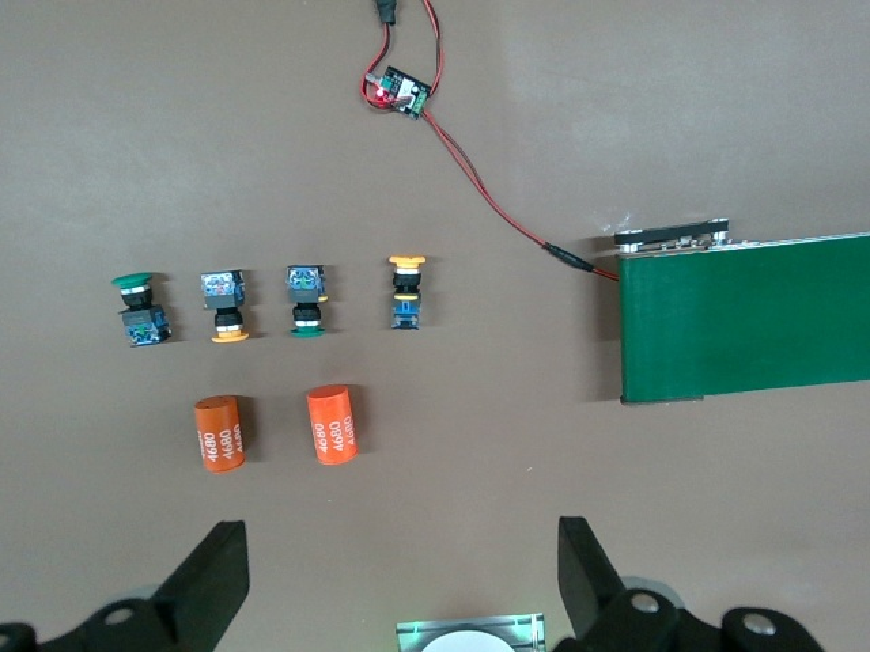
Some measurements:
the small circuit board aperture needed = 3 centimetres
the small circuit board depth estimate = 53 centimetres
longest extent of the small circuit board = 5 centimetres
